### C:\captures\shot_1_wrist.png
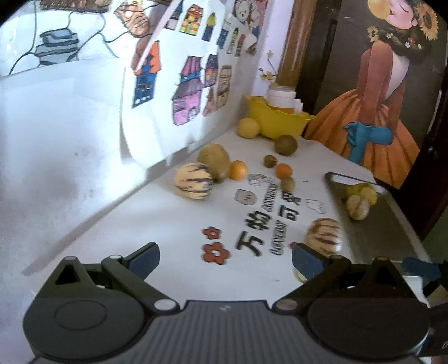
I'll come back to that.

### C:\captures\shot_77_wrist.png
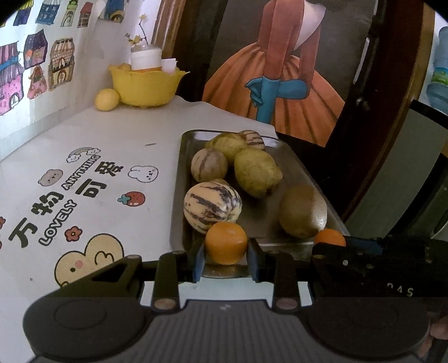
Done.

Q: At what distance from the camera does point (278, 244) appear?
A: ~8.2 in.
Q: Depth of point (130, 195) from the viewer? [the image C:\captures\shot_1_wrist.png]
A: ~10.3 in.
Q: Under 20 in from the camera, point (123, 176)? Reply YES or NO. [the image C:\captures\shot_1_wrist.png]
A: YES.
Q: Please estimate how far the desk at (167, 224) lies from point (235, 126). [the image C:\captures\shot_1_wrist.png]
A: ~17.8 in.
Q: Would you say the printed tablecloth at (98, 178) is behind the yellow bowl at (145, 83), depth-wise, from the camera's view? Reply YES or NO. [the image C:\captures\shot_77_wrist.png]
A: NO.
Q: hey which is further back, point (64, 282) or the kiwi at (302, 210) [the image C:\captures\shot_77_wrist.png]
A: The kiwi at (302, 210).
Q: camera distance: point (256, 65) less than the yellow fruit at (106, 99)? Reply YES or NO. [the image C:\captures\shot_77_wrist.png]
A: NO.
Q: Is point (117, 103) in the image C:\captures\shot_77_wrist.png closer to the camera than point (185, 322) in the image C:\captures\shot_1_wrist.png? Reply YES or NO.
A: NO.
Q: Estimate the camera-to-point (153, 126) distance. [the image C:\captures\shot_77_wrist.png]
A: ~15.1 in.
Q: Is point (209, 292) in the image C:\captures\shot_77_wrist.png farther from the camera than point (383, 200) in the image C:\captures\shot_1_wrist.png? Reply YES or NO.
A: NO.
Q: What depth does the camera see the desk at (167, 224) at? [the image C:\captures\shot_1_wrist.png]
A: ~9.3 in.
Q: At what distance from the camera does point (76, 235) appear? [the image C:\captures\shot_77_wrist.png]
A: ~6.0 in.
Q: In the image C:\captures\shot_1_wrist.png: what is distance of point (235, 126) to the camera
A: ~23.9 in.
